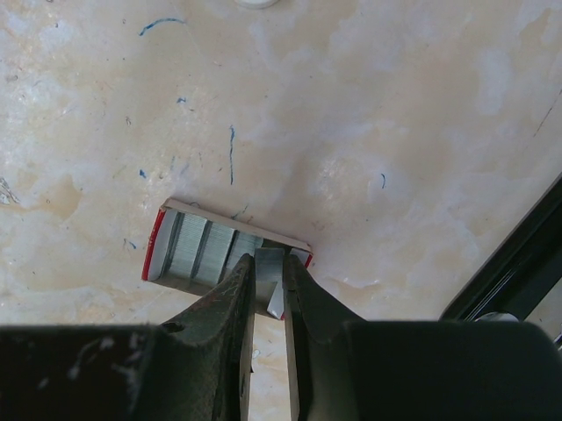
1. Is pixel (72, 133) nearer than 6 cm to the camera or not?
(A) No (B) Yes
A
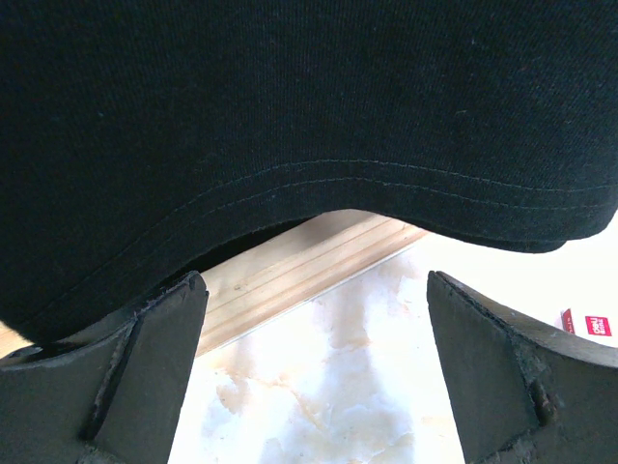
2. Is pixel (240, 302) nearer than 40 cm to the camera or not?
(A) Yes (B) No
A
